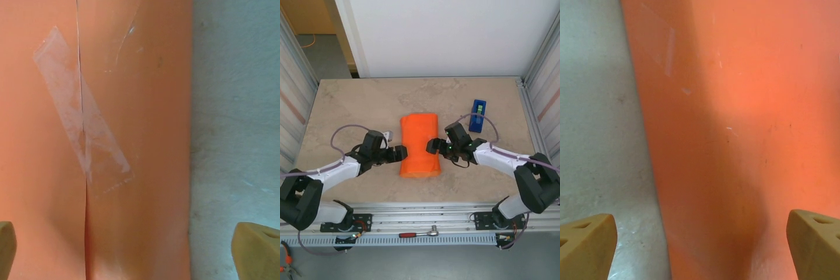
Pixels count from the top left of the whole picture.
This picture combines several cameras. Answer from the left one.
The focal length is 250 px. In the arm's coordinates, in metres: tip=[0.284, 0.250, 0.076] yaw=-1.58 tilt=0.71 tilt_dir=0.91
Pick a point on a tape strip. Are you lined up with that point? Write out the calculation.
Tape strip: pixel (82, 137)
Going straight down, the gripper lands at: (123, 233)
Gap right in the picture ≈ -0.011 m
Gap up in the picture ≈ 0.037 m
Picture right, in the arm's axes = (cos(yaw), sin(yaw)) = (cos(-1.58), sin(-1.58)) = (-0.009, -1.000)
Picture up, in the arm's axes = (-sin(yaw), cos(yaw)) = (1.000, -0.009)
Move = gap right × picture right + gap up × picture up = -0.011 × (-0.009, -1.000) + 0.037 × (1.000, -0.009) = (0.037, 0.011) m
Goal = tip + move = (0.284, 0.250) + (0.037, 0.011) = (0.321, 0.261) m
Length of the move = √(0.037² + 0.011²) = 0.039 m
Lined up (within 0.02 m)? 0.039 ≥ 0.02, so no
